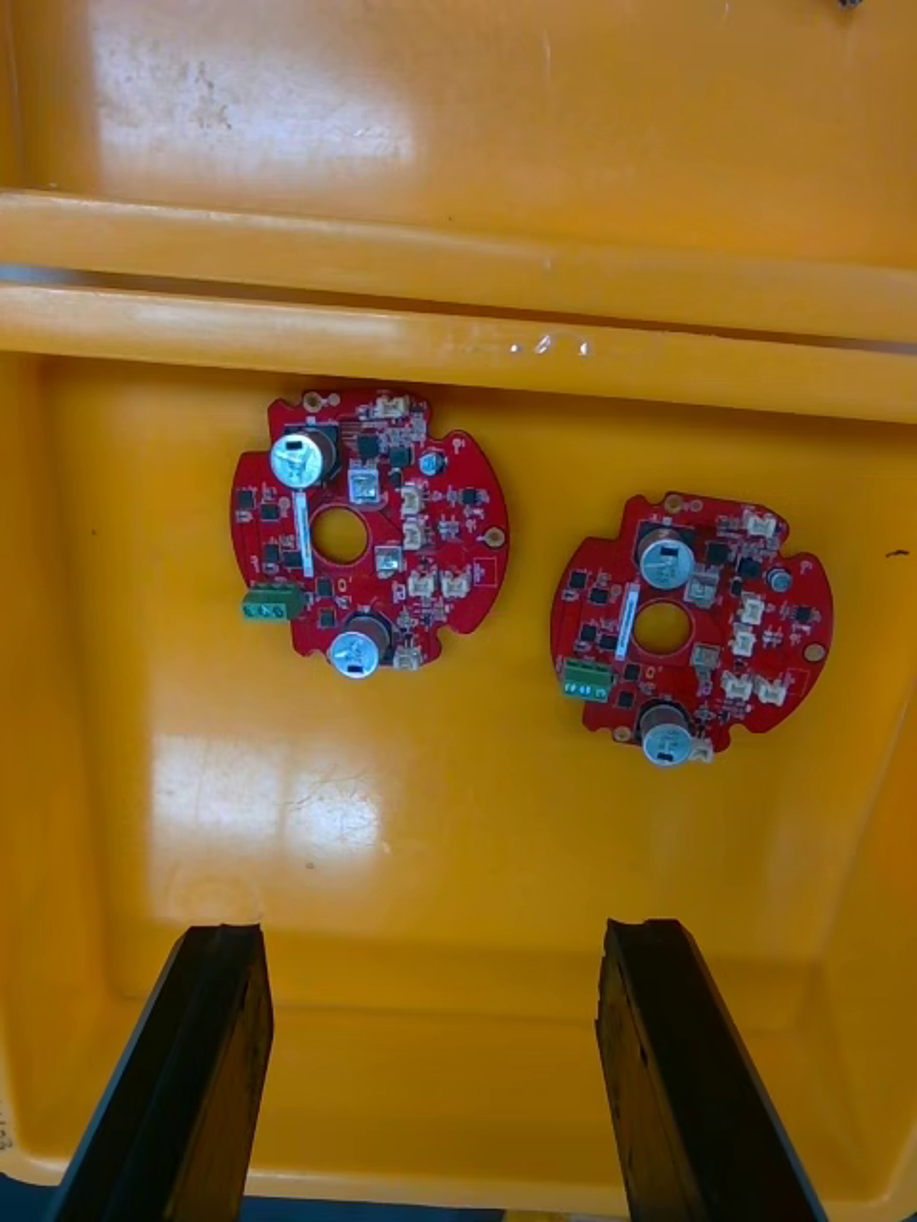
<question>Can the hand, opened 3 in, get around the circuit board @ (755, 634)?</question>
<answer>no</answer>
